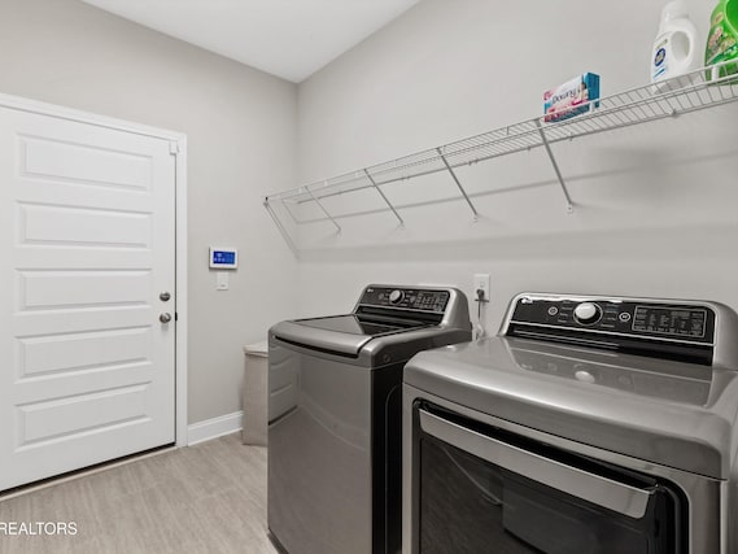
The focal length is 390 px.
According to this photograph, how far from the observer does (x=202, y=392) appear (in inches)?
104

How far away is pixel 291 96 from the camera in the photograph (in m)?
3.01

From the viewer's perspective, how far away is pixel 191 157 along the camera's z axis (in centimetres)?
256

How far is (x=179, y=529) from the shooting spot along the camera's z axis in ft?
5.68

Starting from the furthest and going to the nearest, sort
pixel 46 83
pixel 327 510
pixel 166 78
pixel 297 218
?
pixel 297 218, pixel 166 78, pixel 46 83, pixel 327 510

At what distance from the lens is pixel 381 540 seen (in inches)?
48.0

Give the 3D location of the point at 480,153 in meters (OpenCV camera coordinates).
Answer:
(0.49, -0.54, 1.72)

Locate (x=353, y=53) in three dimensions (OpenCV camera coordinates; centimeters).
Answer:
(-10, -141, 249)

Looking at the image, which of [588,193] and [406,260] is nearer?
[588,193]

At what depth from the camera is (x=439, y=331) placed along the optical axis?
58.1 inches

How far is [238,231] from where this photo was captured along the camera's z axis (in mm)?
2772

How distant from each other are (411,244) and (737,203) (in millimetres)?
1275

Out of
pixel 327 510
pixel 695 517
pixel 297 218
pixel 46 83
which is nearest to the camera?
pixel 695 517

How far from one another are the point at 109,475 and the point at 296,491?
139 cm

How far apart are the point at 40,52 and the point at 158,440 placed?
2242mm

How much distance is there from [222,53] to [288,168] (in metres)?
0.84

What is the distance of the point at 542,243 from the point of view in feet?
5.08

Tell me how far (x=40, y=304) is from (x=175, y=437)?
3.61ft

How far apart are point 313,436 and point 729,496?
3.63 ft

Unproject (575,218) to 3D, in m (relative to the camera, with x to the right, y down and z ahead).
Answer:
(0.77, -0.22, 1.45)

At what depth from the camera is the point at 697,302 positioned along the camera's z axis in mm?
1042

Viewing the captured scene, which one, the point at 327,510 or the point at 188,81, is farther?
the point at 188,81

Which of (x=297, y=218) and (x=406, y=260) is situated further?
(x=297, y=218)
